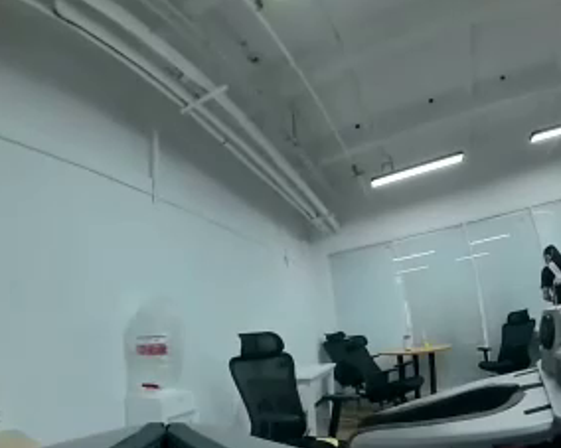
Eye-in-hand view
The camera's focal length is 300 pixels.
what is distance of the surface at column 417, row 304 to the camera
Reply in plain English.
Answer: About 4.61 m.
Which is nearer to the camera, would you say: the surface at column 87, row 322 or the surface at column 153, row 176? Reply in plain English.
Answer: Going with the surface at column 87, row 322.
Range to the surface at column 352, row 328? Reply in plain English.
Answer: Looks like 4.76 m.
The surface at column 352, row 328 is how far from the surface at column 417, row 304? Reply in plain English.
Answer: Straight line: 1.04 m.
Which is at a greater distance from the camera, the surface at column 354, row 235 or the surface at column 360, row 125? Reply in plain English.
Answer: Probably the surface at column 354, row 235.
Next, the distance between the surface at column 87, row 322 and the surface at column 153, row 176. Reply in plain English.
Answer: About 1.17 m.
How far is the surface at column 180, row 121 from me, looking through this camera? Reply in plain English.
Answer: That's 2.60 m.
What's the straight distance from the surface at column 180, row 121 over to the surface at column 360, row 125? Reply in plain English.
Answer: roughly 2.69 m
